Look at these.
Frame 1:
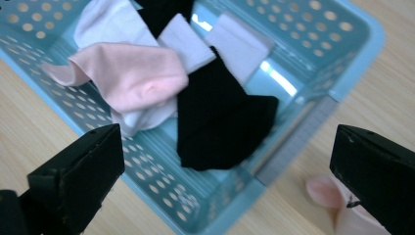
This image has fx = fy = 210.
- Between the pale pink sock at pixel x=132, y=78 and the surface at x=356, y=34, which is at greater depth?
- The pale pink sock at pixel x=132, y=78
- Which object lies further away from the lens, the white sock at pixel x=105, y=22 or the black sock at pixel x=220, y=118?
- The white sock
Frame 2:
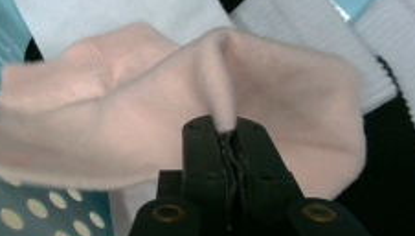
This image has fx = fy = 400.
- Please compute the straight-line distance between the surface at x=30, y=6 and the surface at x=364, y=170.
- About 0.17 m
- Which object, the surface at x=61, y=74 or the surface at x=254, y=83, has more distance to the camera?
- The surface at x=61, y=74
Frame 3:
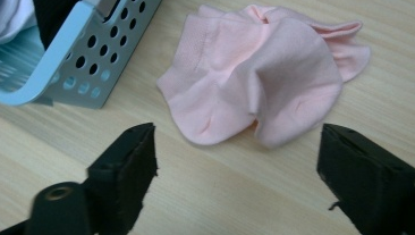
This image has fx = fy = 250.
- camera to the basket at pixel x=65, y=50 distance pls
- About 0.13 m
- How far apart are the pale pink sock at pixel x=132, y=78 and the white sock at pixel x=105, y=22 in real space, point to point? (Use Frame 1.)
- About 0.11 m
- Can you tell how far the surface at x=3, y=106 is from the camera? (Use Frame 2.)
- About 0.16 m
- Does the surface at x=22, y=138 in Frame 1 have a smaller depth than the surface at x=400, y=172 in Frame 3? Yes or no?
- No
